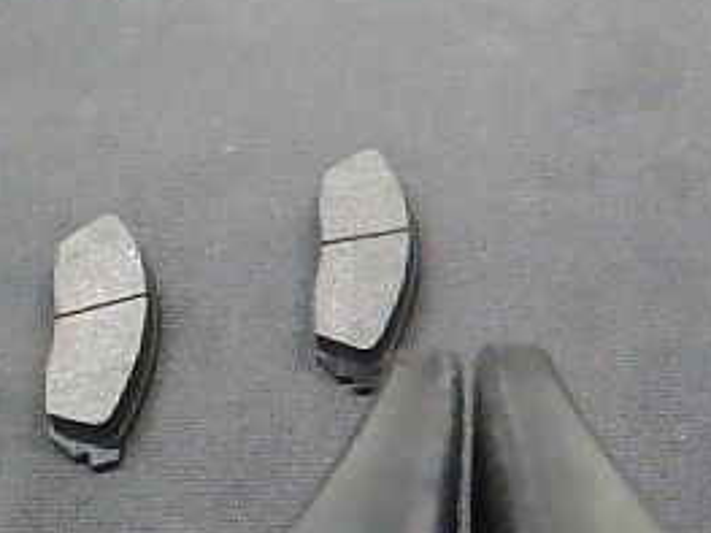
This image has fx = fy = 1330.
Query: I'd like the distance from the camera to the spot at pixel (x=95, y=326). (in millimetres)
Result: 482 millimeters
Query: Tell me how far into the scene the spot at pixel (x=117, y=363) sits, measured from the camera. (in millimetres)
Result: 467 millimeters
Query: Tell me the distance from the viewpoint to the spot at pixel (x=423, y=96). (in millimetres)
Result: 560 millimeters
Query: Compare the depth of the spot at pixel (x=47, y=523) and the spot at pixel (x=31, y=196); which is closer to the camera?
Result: the spot at pixel (x=47, y=523)
